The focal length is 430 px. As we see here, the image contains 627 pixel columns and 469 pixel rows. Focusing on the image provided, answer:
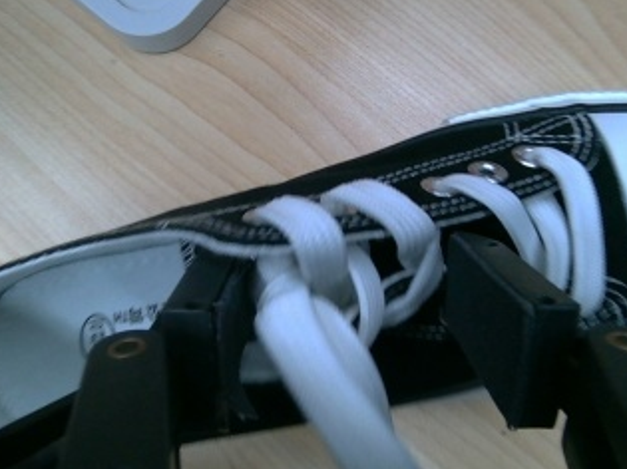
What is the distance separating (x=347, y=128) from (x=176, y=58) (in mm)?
74

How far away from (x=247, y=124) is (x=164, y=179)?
1.53 inches

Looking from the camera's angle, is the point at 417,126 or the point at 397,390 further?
the point at 417,126

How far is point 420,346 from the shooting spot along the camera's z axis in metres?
0.129

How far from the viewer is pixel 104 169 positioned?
0.549 feet

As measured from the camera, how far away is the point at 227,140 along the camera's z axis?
6.64 inches

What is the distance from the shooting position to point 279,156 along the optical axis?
0.552ft

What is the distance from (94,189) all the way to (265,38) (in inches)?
3.54

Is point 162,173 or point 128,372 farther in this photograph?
point 162,173

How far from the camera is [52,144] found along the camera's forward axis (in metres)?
0.168

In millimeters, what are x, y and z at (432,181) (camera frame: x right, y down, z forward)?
(30, -13, 110)

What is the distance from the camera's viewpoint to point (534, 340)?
69mm

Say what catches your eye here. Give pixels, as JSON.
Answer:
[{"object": "white laces", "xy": [359, 257]}, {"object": "round printed stamp", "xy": [98, 330]}]

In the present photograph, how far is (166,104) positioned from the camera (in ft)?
0.557

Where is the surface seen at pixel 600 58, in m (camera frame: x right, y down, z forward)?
(0.115, -0.071, 0.172)

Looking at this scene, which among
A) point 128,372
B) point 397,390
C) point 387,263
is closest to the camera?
point 128,372

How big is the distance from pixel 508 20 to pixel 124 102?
157mm

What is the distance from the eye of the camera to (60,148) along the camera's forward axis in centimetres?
16.8
